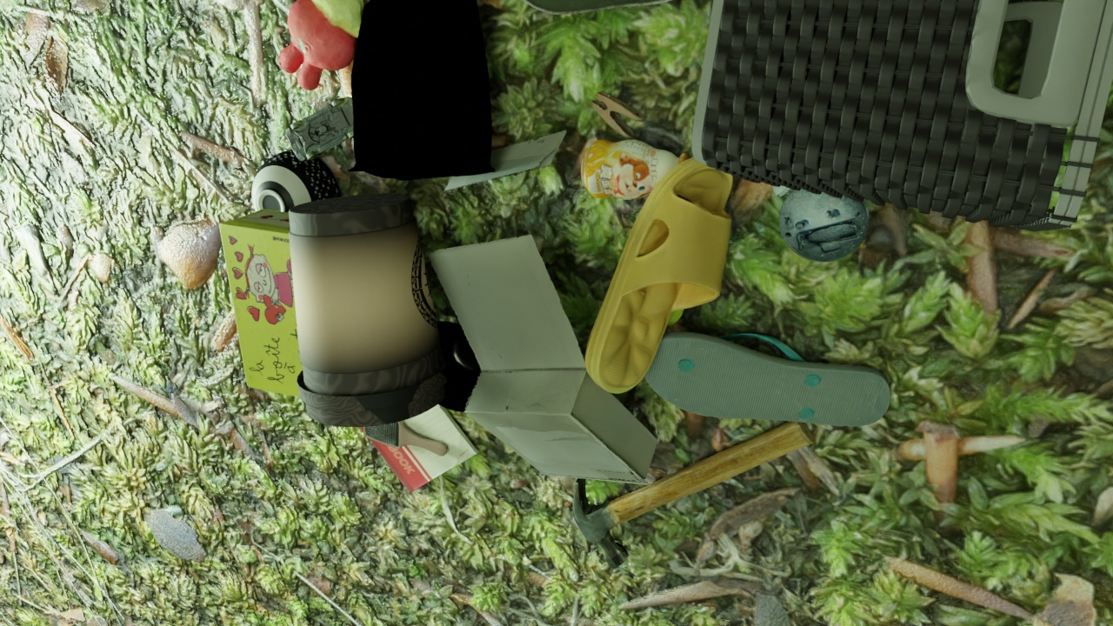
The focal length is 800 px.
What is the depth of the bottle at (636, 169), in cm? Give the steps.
Edge pixels: (579, 160), (681, 160)
True span ≈ 10.6 cm
Apparent span = 681 - 579 = 102 px
Distance = focal length · true span / apparent span = 800 · 10.6 / 102 = 83.1 cm
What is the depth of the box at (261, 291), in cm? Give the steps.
Edge pixels: (253, 211), (270, 392)
True span ≈ 22.3 cm
Apparent span = √((270 - 253)² + (392 - 211)²) = 182 px
Distance = focal length · true span / apparent span = 800 · 22.3 / 182 = 98.0 cm
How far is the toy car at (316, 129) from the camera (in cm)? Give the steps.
Edge pixels: (291, 147), (353, 113)
True span ≈ 8.7 cm
Apparent span = √((353 - 291)² + (147 - 113)²) = 71 px
Distance = focal length · true span / apparent span = 800 · 8.7 / 71 = 98.0 cm
